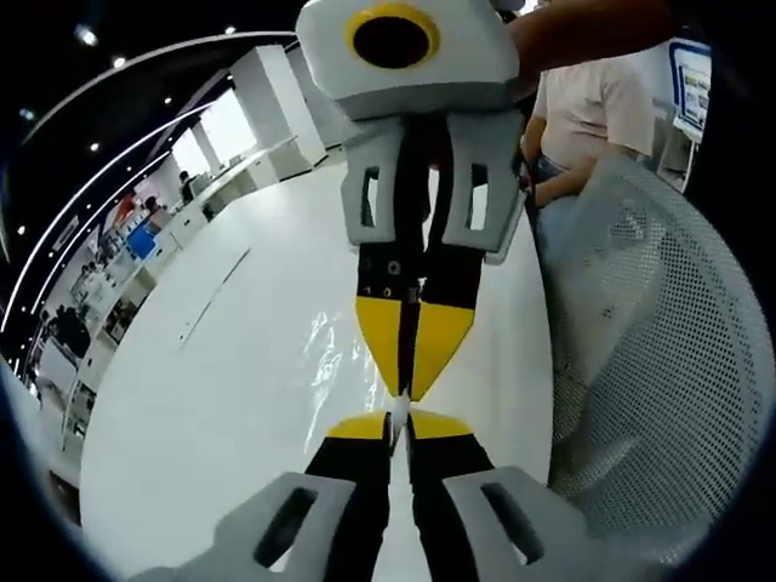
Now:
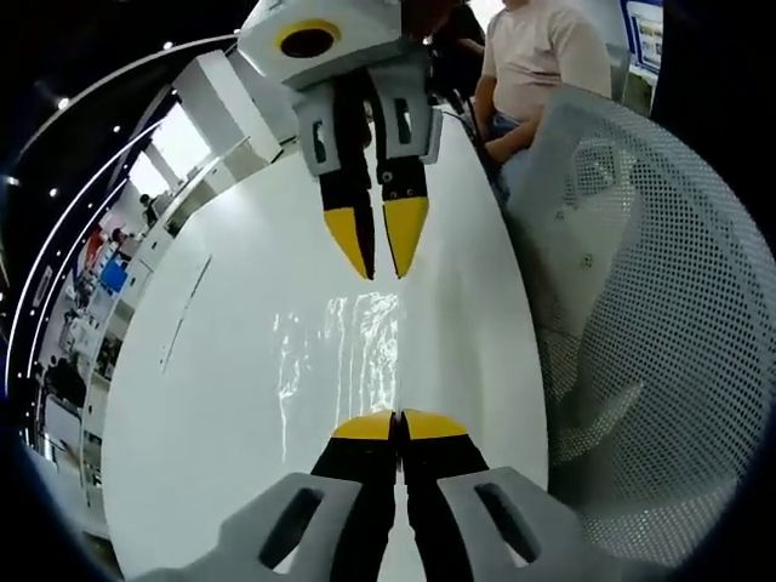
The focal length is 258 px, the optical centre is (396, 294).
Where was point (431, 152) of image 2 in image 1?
moved
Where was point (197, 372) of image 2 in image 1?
[216, 356]
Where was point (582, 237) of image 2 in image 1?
[607, 293]
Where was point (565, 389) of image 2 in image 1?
[569, 433]
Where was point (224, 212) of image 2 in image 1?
[265, 208]
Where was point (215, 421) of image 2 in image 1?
[228, 406]
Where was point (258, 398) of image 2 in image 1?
[278, 393]
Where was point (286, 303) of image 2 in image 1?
[321, 309]
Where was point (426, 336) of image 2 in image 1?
[451, 363]
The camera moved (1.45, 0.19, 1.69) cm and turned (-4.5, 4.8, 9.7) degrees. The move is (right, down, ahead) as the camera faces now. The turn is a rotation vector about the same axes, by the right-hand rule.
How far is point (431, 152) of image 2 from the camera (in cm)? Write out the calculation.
Match in image 1: it moved, so can't triangulate
Depth by eye ≈ 12.9 cm
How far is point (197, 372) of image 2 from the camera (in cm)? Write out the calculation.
Match in image 1: (216, 356)
Lens distortion: too large to triangulate
Depth by eye ≈ 29.4 cm
